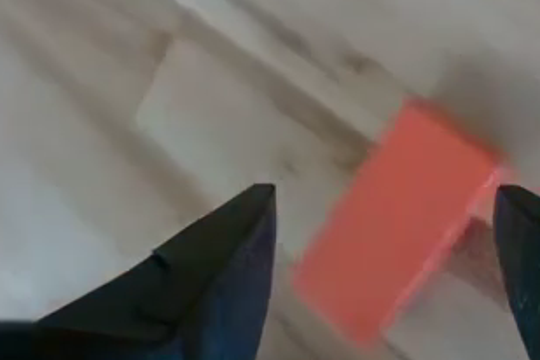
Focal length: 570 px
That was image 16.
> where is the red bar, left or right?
right
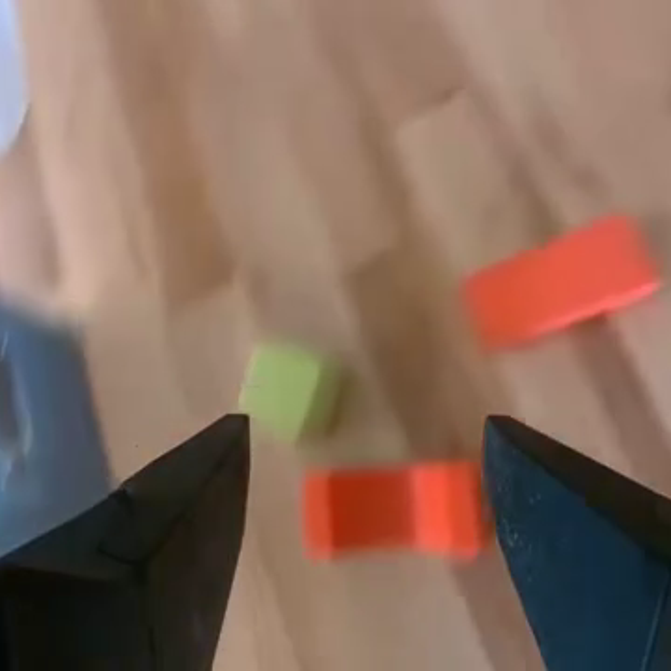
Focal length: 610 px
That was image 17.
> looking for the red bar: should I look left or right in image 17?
right
